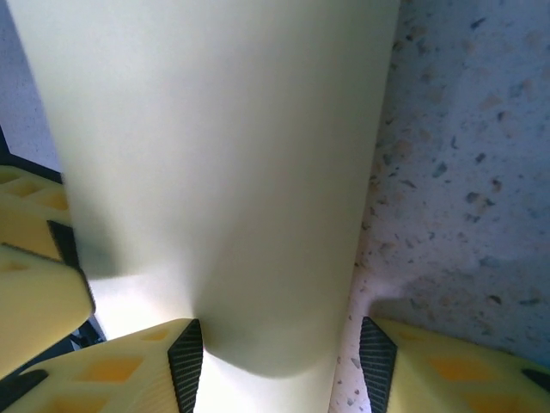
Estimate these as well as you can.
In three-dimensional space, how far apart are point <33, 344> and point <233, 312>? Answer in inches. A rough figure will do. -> 2 inches
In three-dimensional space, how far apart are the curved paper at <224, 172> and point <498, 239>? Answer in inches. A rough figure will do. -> 2 inches
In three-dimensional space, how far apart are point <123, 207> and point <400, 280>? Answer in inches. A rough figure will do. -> 3 inches
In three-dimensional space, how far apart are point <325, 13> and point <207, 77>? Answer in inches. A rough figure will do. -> 1 inch
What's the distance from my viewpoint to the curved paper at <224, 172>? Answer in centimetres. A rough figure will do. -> 7 centimetres
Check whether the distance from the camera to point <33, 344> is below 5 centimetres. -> no
